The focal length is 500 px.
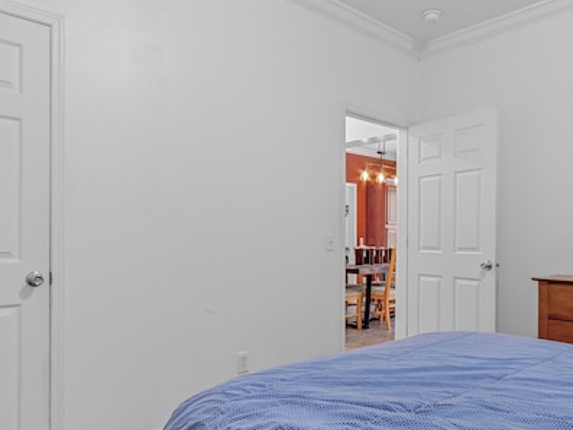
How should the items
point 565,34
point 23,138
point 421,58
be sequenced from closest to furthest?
1. point 23,138
2. point 565,34
3. point 421,58

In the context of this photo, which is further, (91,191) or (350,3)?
(350,3)

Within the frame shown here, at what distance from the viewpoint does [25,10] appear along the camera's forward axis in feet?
7.31

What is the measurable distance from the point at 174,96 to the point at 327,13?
1.41 m

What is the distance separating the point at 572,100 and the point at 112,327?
10.6 feet

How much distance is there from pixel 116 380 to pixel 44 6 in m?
1.75

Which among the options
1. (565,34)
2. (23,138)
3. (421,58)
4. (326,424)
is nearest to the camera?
(326,424)

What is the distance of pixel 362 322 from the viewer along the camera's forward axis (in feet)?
20.5

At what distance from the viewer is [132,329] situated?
2.48 m

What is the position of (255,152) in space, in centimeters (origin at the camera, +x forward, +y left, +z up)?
(306, 19, 38)

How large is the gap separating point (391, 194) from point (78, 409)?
25.3ft

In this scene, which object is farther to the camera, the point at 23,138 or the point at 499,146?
the point at 499,146

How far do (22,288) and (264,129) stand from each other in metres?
1.61

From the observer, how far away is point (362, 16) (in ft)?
12.0

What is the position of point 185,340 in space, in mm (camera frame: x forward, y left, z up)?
(2673, 541, -681)

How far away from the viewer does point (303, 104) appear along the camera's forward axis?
3.35 metres

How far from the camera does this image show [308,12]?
3412mm

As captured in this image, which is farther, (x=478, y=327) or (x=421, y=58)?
(x=421, y=58)

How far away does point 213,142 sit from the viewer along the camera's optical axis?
2.86m

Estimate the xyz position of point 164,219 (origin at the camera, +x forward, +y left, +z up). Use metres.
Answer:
(2.62, 0.64, -0.02)

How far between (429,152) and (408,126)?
342 millimetres

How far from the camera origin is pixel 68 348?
2270 millimetres

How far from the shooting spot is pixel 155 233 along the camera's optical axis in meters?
2.58
